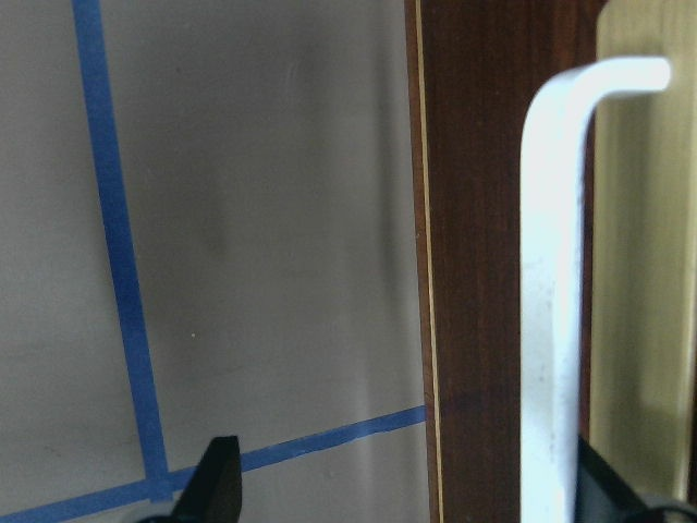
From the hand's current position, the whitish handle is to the right.
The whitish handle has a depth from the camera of 11.9 cm.
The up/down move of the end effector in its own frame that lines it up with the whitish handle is 9.7 cm up.
